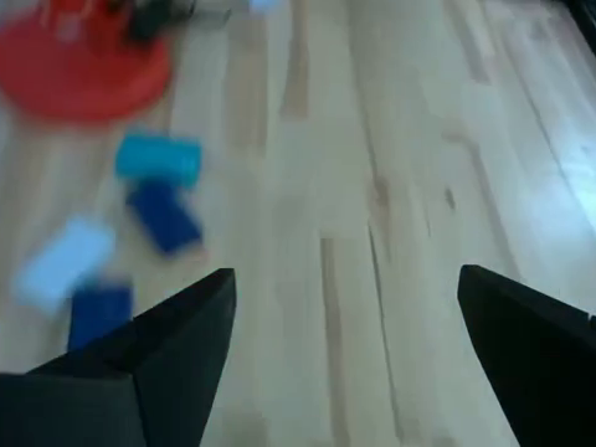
Prompt: Does the point at (229, 297) lie farther from the camera than the point at (62, 334)? True or false?
Response: False.

Prompt: What's the as-the-crow-flies distance from the point at (229, 297) to the point at (51, 267)? (Unit: centimetres) Roughly is fine.
Response: 23 centimeters.

Prompt: Find the distance between the point at (554, 63) and the camera. (Unit: centimetres) Roughly is fine.
Response: 50 centimeters.

Prompt: The point at (107, 220) is how far from the point at (62, 334)? (Unit: centimetres) Roughly is fine.
Response: 9 centimeters.

Prompt: Depth reading at the point at (51, 267)? (Unit: centimetres) Roughly is fine.
Response: 28 centimeters.

